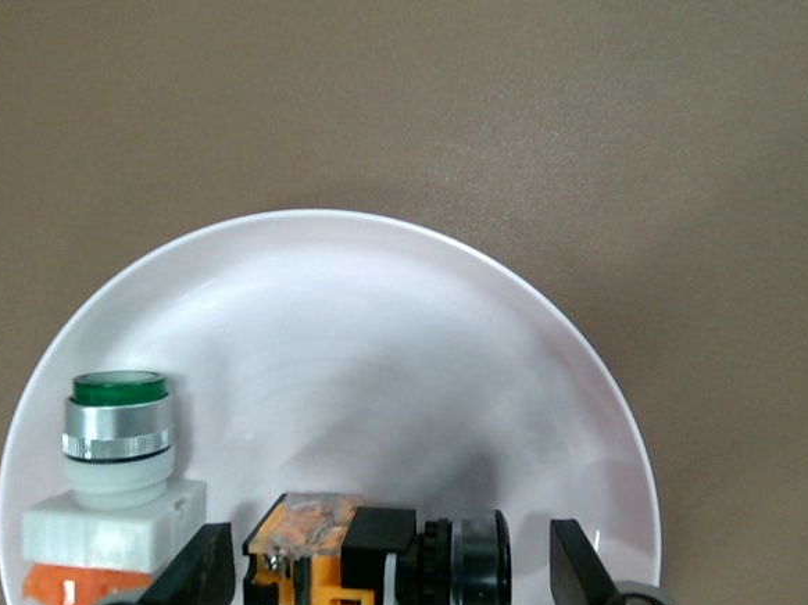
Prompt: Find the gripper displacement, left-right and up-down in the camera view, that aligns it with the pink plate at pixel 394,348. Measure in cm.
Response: right 0.2 cm and up 5.6 cm

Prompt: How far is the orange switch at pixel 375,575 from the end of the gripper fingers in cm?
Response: 3.2 cm

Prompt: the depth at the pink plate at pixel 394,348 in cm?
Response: 15.9 cm

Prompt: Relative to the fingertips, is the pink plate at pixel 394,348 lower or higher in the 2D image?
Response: higher

